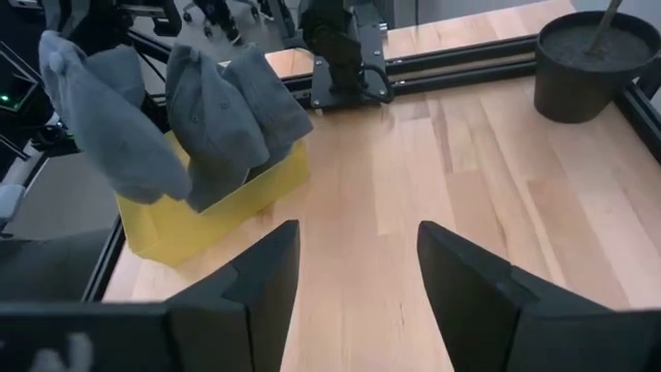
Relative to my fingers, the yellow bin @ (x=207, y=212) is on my left.
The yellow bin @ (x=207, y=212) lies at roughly 42.1cm from the camera.
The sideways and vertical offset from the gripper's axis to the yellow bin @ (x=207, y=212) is 16.6cm left and 12.6cm down.
